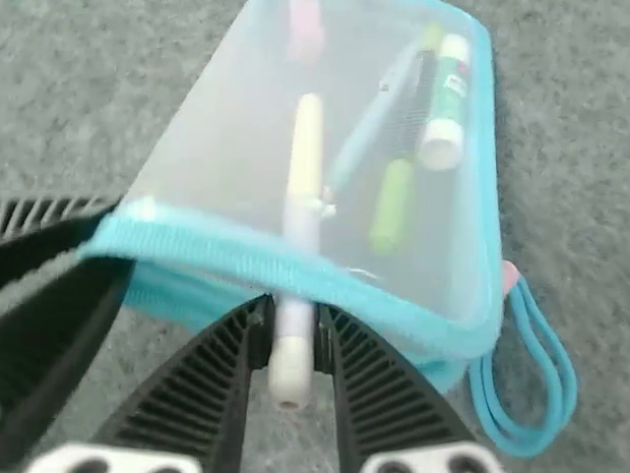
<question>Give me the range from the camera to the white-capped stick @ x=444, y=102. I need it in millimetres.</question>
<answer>Around 247 mm.</answer>
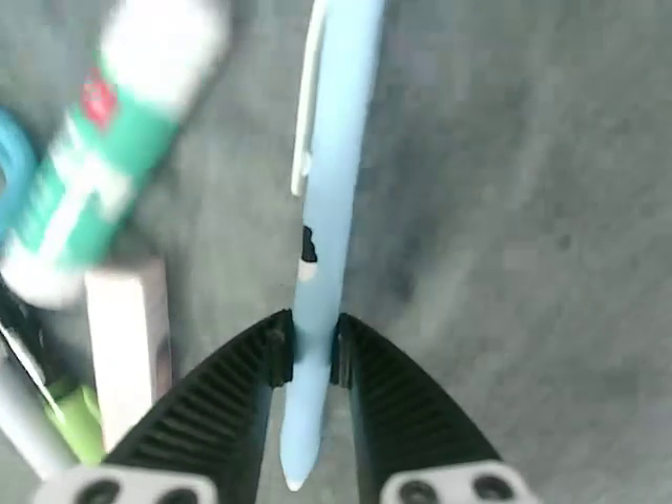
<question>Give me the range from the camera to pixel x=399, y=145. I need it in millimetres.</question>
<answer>Around 121 mm.</answer>
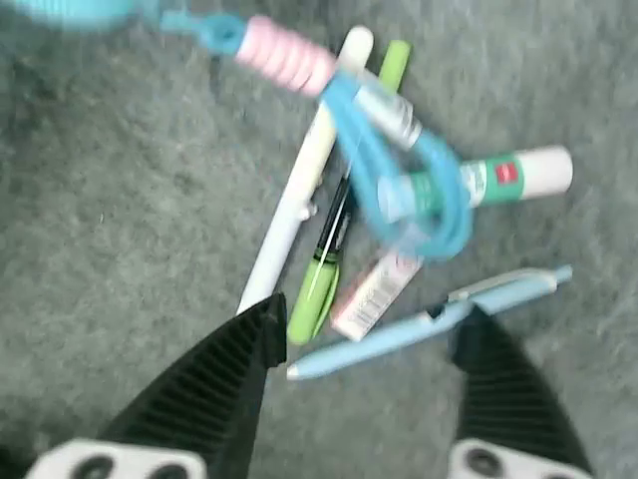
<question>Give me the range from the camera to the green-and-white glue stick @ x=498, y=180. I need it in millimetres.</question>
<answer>Around 193 mm.</answer>
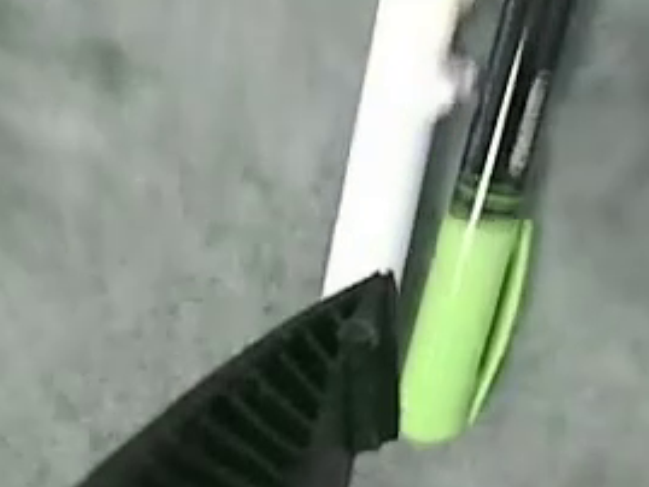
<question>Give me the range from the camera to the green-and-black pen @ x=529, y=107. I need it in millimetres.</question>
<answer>Around 173 mm.</answer>
